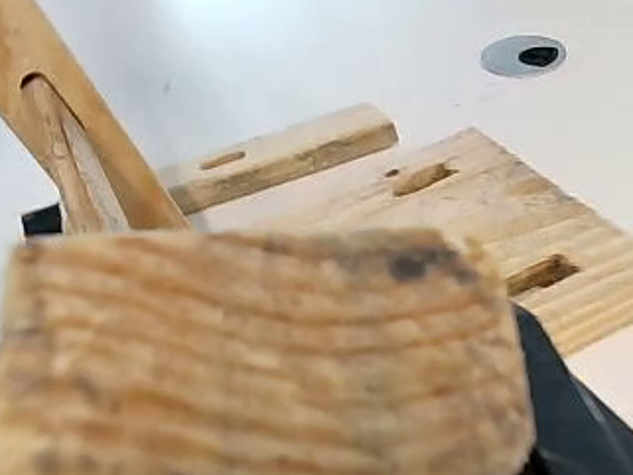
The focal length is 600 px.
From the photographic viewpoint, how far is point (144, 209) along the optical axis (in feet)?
0.890

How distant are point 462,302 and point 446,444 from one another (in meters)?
0.014

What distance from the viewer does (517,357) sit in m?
0.064

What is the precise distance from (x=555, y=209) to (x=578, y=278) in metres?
0.043

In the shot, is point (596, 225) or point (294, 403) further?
point (596, 225)

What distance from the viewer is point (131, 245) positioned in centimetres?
5.9

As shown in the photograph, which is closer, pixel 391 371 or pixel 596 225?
pixel 391 371

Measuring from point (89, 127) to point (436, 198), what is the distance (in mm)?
176

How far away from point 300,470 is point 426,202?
0.276m

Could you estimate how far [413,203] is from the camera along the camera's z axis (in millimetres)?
322

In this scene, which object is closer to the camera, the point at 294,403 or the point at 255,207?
the point at 294,403

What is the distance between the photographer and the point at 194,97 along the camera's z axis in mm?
496

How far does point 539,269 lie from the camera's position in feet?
0.920

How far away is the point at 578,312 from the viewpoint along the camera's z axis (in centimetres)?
26.2

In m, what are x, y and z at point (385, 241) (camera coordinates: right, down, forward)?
(0.007, 0.000, 0.064)

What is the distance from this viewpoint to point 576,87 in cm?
42.6

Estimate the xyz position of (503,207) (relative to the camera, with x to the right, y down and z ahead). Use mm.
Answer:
(92, -14, 308)

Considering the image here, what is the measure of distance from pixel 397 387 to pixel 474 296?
0.52 inches

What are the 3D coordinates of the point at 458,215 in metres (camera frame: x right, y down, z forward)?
(0.071, -0.010, 0.309)

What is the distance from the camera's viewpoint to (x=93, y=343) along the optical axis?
2.19 inches

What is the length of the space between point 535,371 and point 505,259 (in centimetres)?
22.3
